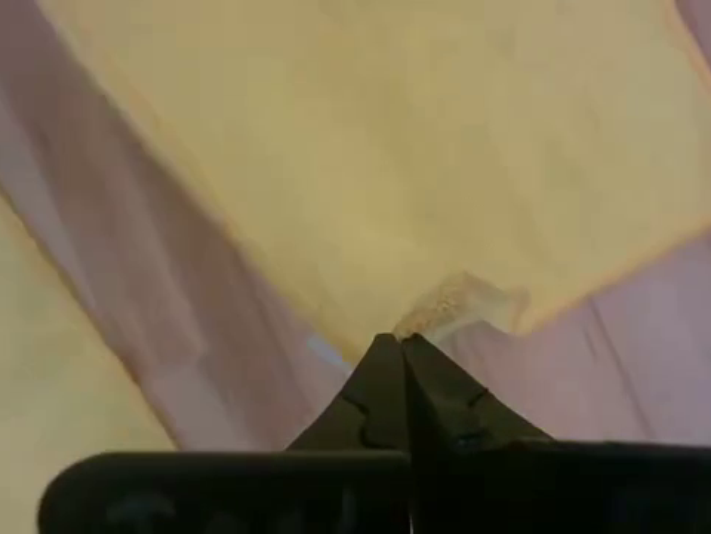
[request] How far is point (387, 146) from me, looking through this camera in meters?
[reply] 0.237 meters
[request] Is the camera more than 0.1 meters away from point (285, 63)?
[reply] yep
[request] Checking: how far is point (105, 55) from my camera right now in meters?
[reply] 0.244 meters
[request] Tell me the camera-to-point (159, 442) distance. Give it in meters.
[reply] 0.243 meters
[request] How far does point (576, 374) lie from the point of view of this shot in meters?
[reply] 0.236 meters
